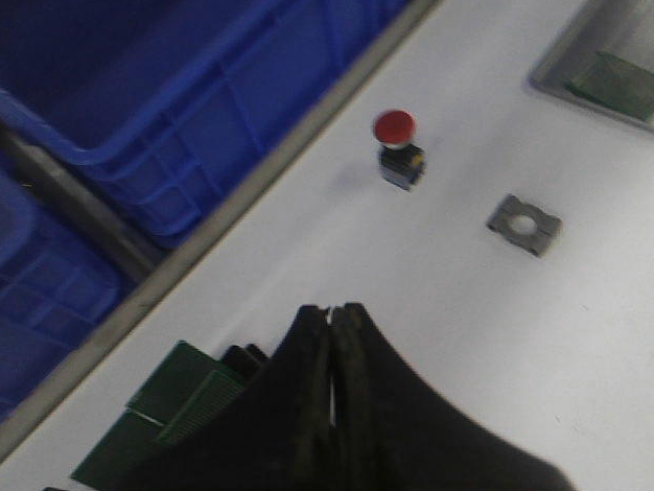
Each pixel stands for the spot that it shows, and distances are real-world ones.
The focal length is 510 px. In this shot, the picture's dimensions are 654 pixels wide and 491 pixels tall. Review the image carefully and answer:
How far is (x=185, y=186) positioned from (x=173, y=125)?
0.245ft

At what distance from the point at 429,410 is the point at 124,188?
402 mm

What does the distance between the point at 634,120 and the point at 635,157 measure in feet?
0.14

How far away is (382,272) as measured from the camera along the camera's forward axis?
18.92 inches

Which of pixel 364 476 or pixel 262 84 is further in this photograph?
pixel 262 84

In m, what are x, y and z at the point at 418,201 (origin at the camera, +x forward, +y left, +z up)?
(0.509, -0.091, 0.044)

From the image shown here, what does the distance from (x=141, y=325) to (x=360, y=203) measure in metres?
0.25

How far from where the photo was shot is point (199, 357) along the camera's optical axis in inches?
15.13

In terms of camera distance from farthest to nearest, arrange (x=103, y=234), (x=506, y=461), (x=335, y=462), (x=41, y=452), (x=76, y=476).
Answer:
(x=103, y=234)
(x=41, y=452)
(x=76, y=476)
(x=335, y=462)
(x=506, y=461)

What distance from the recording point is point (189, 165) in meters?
0.46

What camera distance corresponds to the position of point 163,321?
51.4 centimetres

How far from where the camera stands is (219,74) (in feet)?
1.39

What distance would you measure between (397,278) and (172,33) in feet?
1.44

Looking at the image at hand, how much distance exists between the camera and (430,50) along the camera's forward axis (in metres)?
0.61

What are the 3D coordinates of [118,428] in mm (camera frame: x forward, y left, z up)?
(369, 146, -128)

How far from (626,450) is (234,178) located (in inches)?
15.99

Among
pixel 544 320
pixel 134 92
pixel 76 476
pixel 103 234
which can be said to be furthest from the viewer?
pixel 134 92

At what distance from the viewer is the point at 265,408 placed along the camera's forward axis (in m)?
0.07

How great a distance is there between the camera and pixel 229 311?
500mm

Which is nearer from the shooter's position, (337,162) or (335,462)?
(335,462)

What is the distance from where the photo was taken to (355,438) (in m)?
0.08

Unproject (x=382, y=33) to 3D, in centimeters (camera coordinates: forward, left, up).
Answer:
(58.6, -6.5, 24.5)

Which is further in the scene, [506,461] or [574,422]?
[574,422]
